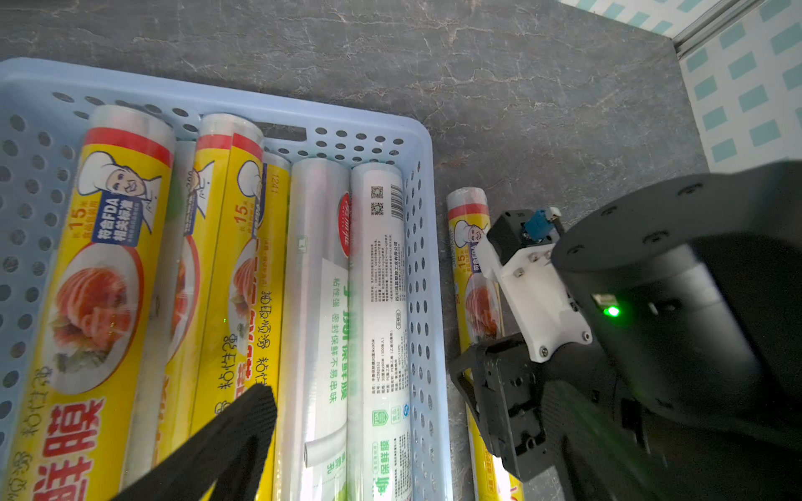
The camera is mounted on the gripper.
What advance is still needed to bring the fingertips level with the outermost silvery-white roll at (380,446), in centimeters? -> About 5 cm, forward only.
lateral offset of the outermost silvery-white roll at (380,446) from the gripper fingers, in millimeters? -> 16 mm left, more or less.
